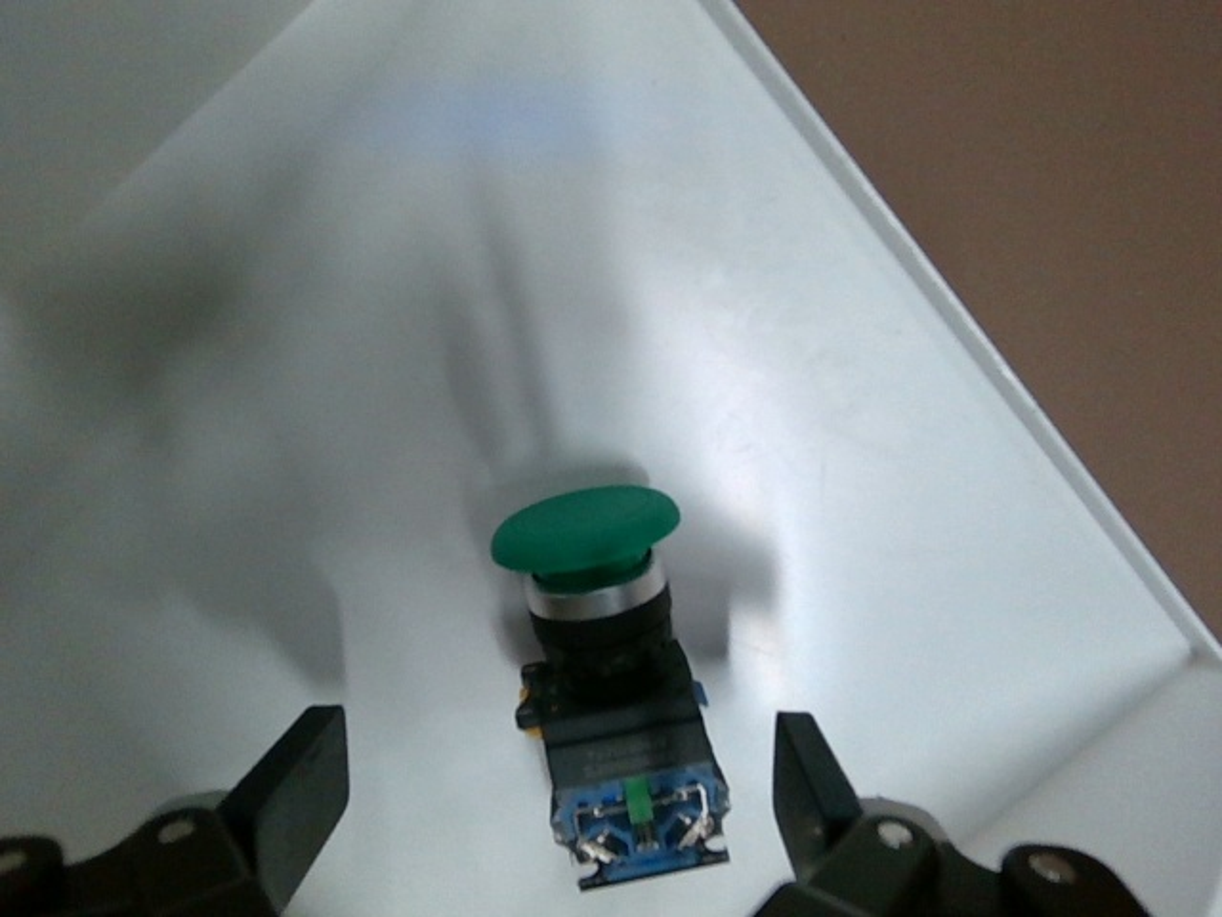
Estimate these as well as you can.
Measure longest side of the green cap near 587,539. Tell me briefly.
Probably 3.7 cm.
